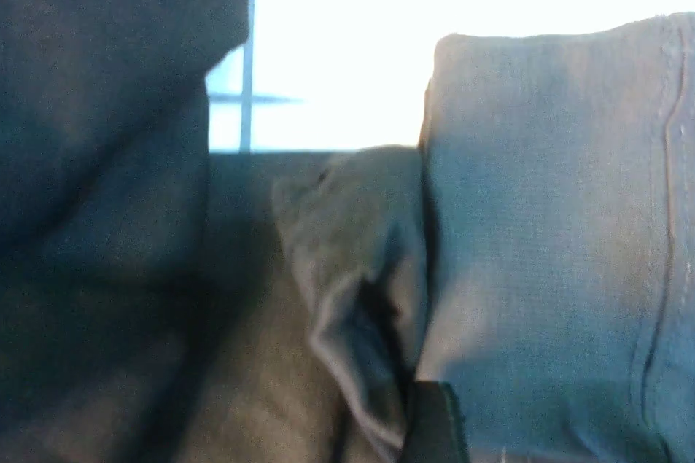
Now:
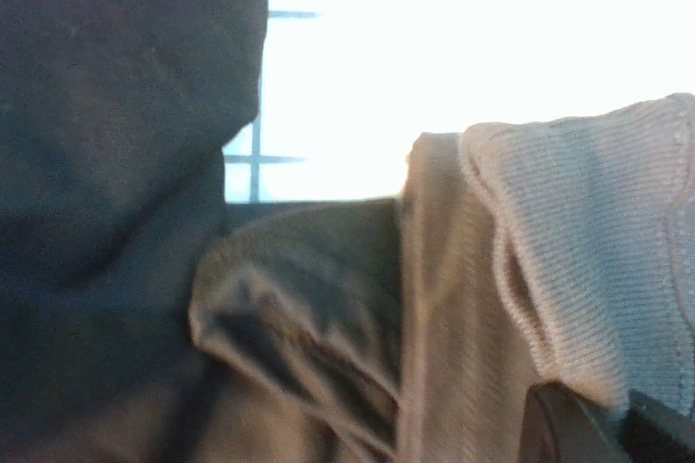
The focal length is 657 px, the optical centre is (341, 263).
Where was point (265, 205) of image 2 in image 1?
[256, 155]
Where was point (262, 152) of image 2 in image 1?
[255, 90]
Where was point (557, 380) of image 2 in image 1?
moved
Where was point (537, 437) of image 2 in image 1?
on the gripper
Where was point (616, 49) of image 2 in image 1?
out of view
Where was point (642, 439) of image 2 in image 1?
on the gripper
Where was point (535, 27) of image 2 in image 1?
out of view
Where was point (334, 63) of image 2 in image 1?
out of view
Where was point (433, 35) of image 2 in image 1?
out of view
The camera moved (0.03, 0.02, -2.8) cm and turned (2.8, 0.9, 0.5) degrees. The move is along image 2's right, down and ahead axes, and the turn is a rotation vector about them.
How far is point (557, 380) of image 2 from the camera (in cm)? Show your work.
Match in image 1: it moved, so can't triangulate
Depth: about 11.3 cm
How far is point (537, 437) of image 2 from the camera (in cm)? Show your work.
Match in image 1: it moves with the camera, so can't triangulate
Depth: about 10.8 cm
